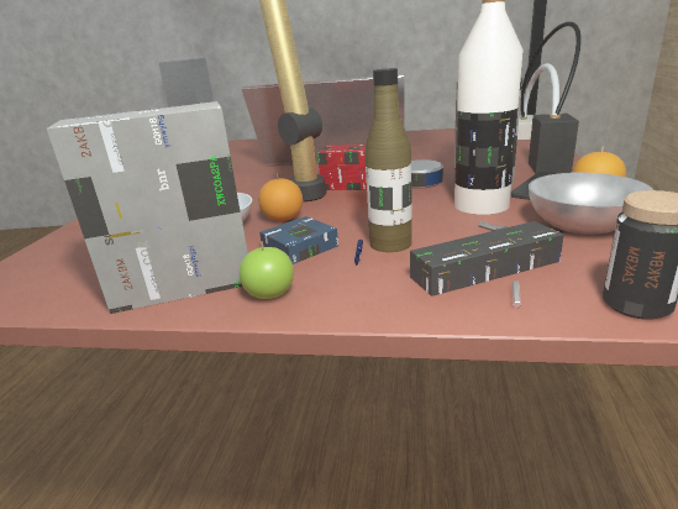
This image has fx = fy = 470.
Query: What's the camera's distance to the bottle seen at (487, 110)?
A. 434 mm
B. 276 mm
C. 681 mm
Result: C. 681 mm
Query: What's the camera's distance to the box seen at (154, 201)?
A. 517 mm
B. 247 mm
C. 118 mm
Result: A. 517 mm
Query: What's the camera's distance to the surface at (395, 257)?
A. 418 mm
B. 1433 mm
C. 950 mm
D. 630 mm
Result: D. 630 mm
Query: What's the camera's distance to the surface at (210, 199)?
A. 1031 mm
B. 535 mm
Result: B. 535 mm
